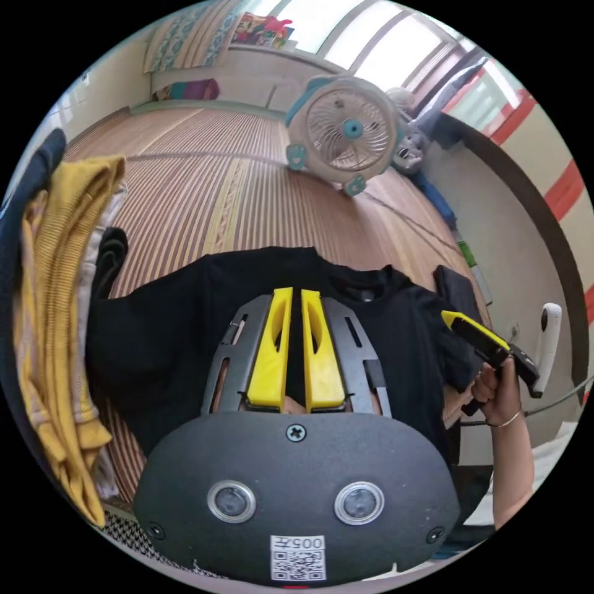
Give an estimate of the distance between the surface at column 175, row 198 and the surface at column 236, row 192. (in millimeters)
115

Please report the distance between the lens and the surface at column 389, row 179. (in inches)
30.9

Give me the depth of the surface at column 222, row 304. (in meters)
0.195

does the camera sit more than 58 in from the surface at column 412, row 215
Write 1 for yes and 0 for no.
0

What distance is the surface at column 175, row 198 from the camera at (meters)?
0.227

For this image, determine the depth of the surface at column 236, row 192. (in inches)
11.1

